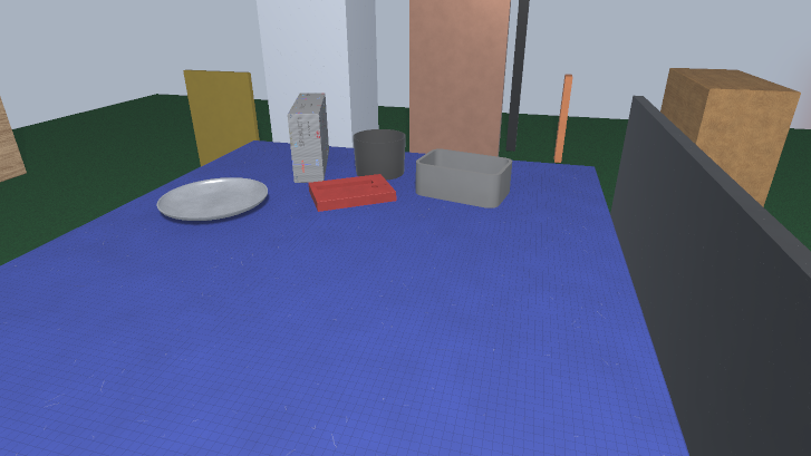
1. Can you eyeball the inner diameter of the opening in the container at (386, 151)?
0.105 m
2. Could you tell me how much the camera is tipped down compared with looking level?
27°
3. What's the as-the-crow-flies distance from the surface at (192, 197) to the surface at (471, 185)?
0.510 m
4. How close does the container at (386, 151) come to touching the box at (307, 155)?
0.061 m
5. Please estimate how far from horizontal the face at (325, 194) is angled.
3°
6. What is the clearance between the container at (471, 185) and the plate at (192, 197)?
0.271 m
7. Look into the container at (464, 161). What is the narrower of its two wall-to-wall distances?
0.095 m
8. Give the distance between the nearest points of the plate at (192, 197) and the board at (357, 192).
0.075 m
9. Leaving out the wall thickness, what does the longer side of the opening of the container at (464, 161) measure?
0.151 m
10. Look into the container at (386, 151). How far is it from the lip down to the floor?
0.076 m
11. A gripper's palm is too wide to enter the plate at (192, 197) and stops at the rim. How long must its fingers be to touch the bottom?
0.016 m
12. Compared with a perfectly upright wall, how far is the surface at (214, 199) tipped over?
90°
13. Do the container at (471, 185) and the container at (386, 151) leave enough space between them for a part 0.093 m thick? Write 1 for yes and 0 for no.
0
